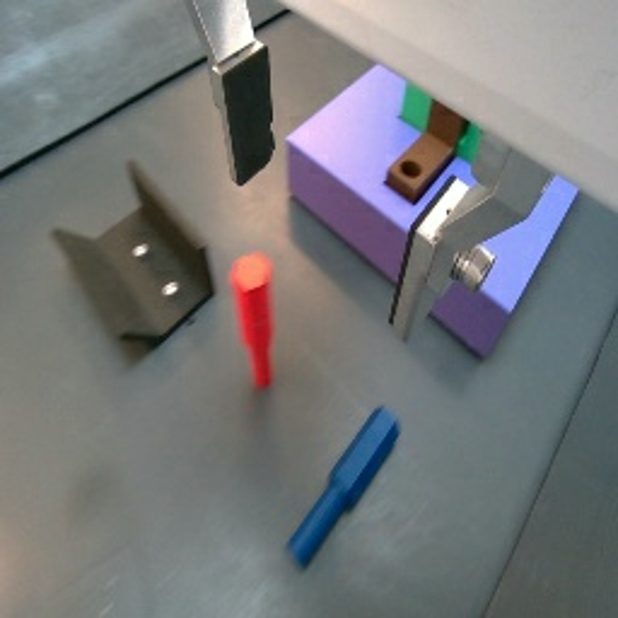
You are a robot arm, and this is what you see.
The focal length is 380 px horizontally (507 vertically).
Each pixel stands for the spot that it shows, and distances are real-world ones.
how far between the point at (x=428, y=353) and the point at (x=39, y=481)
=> 0.307 m
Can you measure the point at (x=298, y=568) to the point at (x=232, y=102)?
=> 0.213 m
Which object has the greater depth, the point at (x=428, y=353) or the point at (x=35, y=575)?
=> the point at (x=428, y=353)
